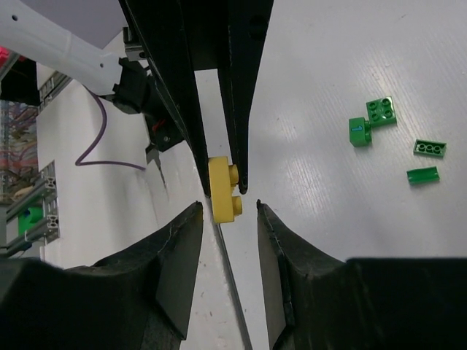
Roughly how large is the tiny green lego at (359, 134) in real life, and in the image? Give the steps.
Physical size: about 3.7 cm
Opposite edges: (358, 117), (361, 146)
Apparent size = sqrt((361 - 358)^2 + (146 - 117)^2) = 29 px
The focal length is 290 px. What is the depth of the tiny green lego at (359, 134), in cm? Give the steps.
Distance = focal length * physical size / apparent size = 290 * 3.7 / 29 = 37.0 cm
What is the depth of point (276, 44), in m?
0.50
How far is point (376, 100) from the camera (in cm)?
37.8
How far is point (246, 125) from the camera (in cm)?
13.7
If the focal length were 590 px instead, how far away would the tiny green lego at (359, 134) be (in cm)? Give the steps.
Distance = focal length * physical size / apparent size = 590 * 3.7 / 29 = 75.3 cm
